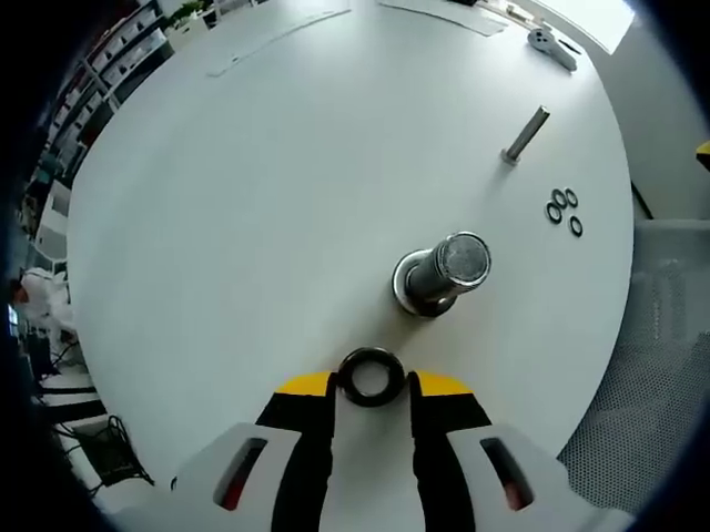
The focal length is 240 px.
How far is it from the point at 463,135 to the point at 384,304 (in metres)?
0.149

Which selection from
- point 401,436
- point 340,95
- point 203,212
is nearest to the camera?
point 401,436

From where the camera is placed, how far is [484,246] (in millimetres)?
71

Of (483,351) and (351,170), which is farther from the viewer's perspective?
(351,170)

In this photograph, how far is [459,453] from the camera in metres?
0.047

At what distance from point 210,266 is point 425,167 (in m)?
0.168

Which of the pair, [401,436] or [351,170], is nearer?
[401,436]

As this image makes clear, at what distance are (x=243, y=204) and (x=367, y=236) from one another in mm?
94

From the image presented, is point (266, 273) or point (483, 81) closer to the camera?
point (266, 273)

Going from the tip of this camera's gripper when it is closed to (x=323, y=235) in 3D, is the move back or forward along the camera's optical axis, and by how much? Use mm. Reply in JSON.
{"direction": "forward", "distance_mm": 18}

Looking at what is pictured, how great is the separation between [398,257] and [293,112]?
15.9 cm

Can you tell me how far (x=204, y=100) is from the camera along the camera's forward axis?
0.183m

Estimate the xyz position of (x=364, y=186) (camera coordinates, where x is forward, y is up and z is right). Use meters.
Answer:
(0.149, 0.055, -0.004)

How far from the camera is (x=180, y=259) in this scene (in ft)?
0.458

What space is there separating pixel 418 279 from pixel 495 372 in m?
0.087

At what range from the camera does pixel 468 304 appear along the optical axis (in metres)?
0.133

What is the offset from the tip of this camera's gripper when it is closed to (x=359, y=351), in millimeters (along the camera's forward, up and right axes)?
(1, 5, -3)

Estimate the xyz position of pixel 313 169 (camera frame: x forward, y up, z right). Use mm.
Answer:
(152, 71, -40)

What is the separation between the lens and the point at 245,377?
0.124 m

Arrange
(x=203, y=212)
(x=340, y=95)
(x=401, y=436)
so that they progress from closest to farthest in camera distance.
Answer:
(x=401, y=436) → (x=203, y=212) → (x=340, y=95)

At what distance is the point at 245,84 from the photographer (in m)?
0.183

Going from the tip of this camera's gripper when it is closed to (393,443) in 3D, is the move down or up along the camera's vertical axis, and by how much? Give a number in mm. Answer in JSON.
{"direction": "down", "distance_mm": 57}

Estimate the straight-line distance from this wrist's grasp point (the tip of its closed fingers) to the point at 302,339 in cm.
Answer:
3.9

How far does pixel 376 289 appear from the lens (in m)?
0.135

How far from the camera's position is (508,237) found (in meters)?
0.142

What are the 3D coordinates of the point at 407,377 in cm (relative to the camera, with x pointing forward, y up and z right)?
(12.4, -6.2, 2.1)

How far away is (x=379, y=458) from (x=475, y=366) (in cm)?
8.4
